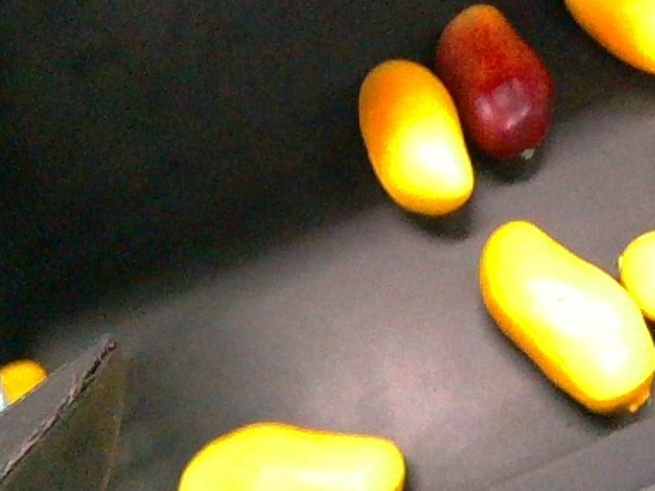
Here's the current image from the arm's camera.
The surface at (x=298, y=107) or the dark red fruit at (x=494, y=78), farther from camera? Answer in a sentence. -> The surface at (x=298, y=107) sits farther back.
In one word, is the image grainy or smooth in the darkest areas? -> Grainy
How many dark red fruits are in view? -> There is one dark red fruit.
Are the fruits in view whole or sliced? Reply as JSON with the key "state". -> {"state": "whole"}
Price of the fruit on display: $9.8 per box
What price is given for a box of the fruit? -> $9.8 per box
